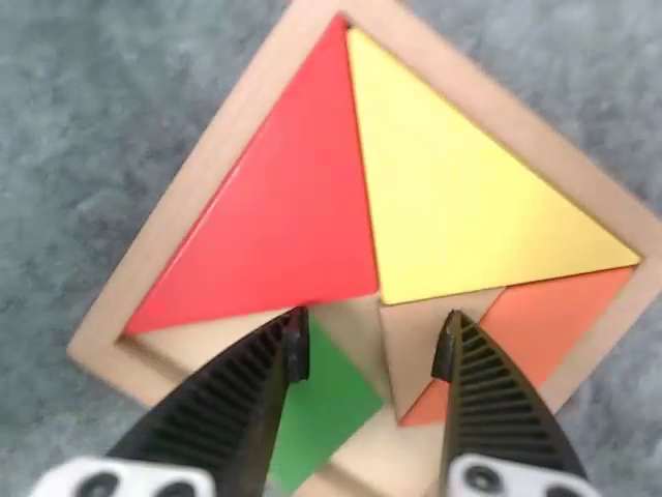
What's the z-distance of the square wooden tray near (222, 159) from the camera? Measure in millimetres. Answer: I'd estimate 116 mm.
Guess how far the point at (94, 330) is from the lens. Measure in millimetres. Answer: It's 125 mm away.
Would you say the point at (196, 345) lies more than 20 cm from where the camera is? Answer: no
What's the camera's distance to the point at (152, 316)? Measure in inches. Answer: Close to 4.9 in.
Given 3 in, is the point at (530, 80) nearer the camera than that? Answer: no
